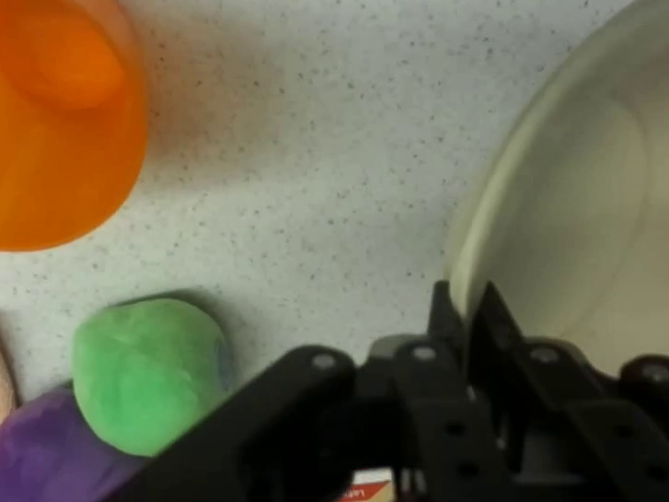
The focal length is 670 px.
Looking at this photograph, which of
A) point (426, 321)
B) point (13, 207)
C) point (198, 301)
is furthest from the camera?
point (426, 321)

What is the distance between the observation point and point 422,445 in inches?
3.63

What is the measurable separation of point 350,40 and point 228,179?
2.86 inches

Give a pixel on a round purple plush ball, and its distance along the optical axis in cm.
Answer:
[48,478], 27.0 cm

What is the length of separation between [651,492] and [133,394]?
0.681 ft

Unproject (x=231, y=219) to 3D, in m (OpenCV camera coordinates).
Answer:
(-0.043, -0.013, 0.282)

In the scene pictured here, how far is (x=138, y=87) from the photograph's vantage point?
185 mm

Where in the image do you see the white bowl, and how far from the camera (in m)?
(656, 176), 0.204 m

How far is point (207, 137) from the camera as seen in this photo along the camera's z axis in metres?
0.262

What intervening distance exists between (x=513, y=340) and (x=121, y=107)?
16.9 cm

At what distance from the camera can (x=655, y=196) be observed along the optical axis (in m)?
0.208

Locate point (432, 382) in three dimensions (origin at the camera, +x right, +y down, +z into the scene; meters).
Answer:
(0.017, 0.023, 0.116)

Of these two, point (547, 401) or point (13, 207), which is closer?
point (547, 401)

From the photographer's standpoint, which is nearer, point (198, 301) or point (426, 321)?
point (198, 301)

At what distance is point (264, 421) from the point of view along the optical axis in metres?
0.105

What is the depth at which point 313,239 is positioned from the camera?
29.2cm

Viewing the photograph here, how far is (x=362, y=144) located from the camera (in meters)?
0.271

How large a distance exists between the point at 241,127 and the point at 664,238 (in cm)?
15.5

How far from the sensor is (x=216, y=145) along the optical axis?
26.4 cm
